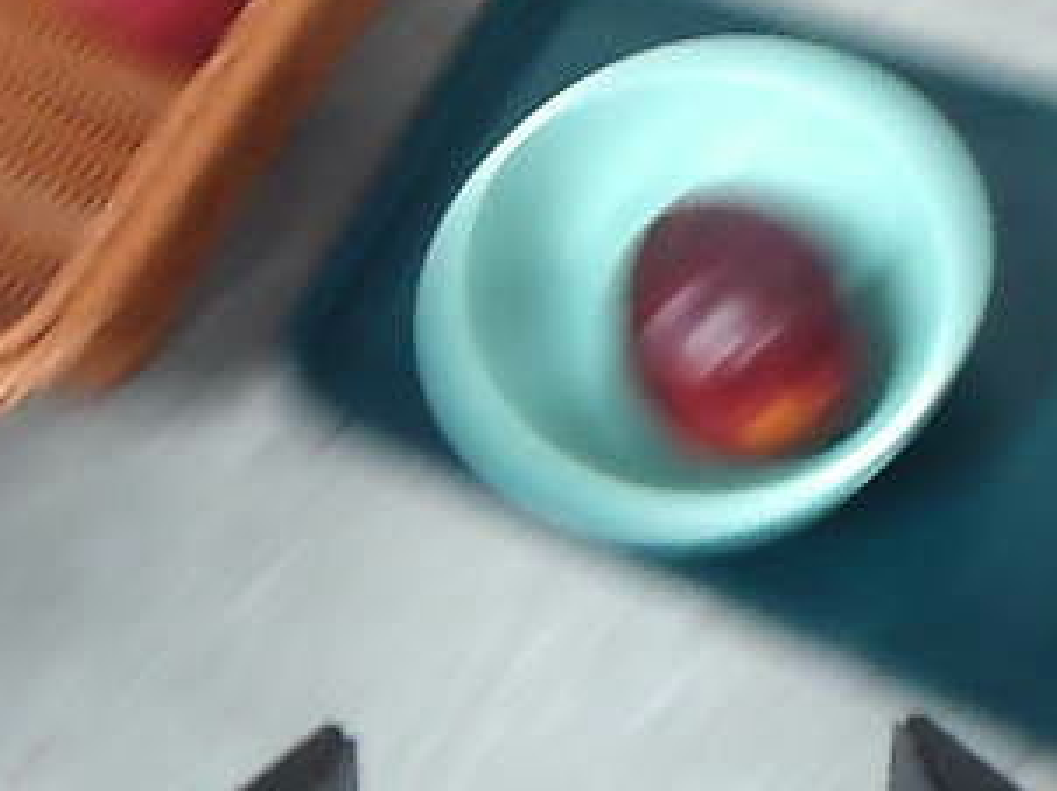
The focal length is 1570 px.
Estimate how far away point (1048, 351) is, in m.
0.383
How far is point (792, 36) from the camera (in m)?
0.437
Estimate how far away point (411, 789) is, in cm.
37.3
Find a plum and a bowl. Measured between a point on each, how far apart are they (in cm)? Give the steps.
Plum: at (740, 330), depth ≈ 33.9 cm
Bowl: at (792, 127), depth ≈ 37.5 cm
Offset across the image ≈ 5.2 cm
Depth offset = 37.5 − 33.9 = 3.6 cm
Total distance = √(offset across the image² + depth offset²) = √(5.2² + 3.6²) = 6.3 cm
